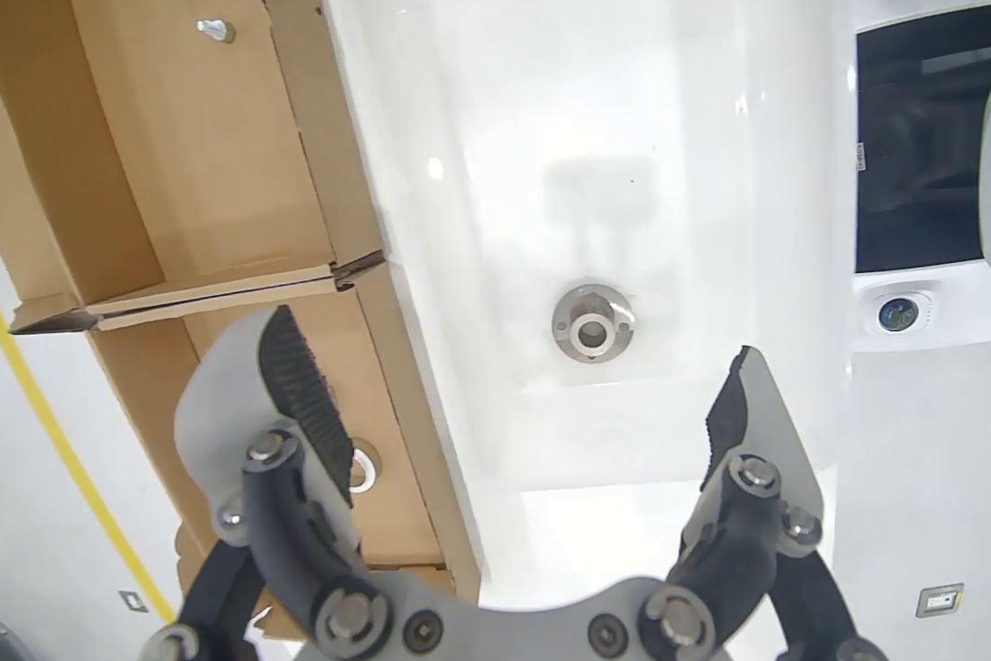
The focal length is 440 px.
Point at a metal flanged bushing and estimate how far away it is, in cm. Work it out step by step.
Pixel: (591, 318)
Endpoints: (551, 323), (634, 323)
Size in the image = 634 - 551 = 83 px
Real size ≈ 5.5 cm
Depth = focal length × real size / size in the image = 440 × 5.5 / 83 = 29.2 cm
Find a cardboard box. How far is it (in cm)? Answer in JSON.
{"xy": [158, 177], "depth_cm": 32.2}
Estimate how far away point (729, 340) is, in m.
0.293
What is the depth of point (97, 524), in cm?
162.7
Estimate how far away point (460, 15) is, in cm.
25.4
